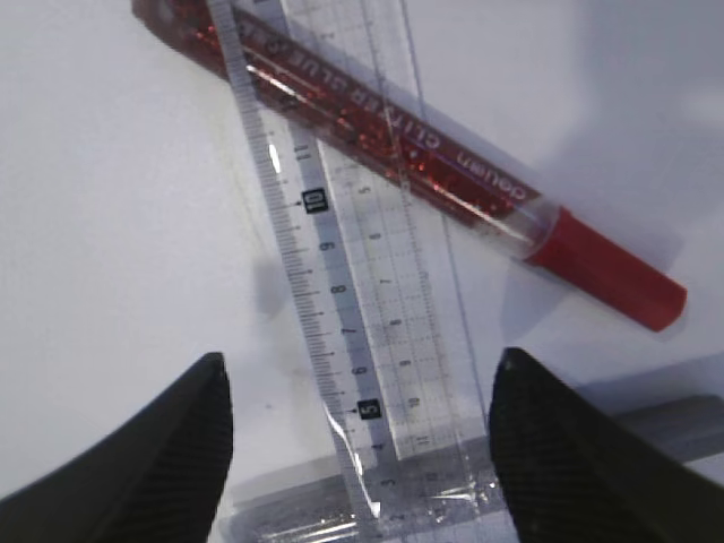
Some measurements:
how far is the spot at pixel (301,103) from the red glue pen seen at (451,170) in real life
=> roughly 0.033 meters
Could you check which is nearer to the camera, the spot at pixel (166,153) or the spot at pixel (269,67)?
=> the spot at pixel (269,67)
Camera-to-red glue pen seen at (451,170) range?
=> roughly 0.113 meters
What depth does the camera see the spot at pixel (301,103) at?
=> roughly 0.110 meters
Tell me the distance between the spot at pixel (269,67) and the spot at pixel (456,161).
=> roughly 0.041 meters
Find the distance between the spot at pixel (678,77) and the camera.
=> roughly 0.114 meters
